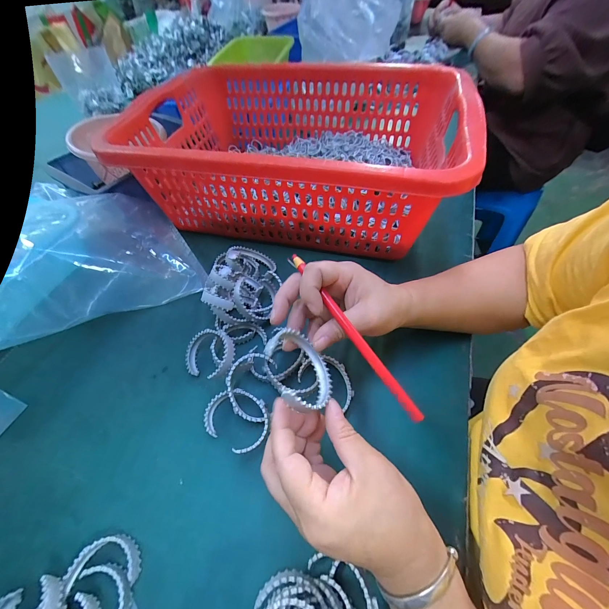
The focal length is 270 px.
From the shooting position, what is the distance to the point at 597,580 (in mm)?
128

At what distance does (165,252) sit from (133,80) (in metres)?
0.827

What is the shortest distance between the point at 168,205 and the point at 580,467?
50.4 cm

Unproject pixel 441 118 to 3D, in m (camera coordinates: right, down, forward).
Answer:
(0.193, -0.262, 0.380)

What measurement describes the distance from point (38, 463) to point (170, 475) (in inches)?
5.23

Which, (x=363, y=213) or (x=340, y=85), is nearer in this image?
(x=363, y=213)

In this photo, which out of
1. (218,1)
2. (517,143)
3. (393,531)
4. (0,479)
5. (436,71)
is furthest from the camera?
(218,1)

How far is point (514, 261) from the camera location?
290mm

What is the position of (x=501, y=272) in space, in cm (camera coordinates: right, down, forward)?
(20.8, -3.4, 28.6)

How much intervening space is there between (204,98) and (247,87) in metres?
0.085

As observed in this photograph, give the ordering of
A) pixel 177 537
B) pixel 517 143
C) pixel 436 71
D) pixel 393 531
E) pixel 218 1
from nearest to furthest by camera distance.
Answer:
pixel 393 531 < pixel 177 537 < pixel 436 71 < pixel 517 143 < pixel 218 1

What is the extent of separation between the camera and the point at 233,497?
24.0 cm

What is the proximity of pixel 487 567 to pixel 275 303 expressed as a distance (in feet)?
0.734

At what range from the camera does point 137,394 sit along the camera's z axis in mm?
300

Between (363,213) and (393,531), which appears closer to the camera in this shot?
(393,531)

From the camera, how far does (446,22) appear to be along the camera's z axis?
580mm

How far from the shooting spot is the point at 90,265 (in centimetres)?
32.1

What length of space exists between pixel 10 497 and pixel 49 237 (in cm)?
29.0

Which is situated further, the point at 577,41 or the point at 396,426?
the point at 577,41

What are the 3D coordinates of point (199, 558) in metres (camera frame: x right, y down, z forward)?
(-0.086, 0.207, 0.220)

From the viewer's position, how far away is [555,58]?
1.659 ft

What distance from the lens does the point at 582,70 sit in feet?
1.703

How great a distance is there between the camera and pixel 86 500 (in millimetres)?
244
